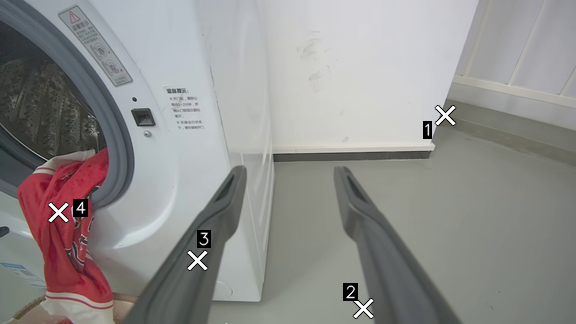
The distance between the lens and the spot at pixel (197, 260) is 66 mm.
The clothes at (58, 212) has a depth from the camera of 332 mm.
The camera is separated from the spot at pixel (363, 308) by 513 mm.
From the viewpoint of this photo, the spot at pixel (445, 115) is 1228 mm away.
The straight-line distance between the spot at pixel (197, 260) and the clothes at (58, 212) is 428 mm.
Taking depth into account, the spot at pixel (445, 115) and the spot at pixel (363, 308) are 1171 mm apart.
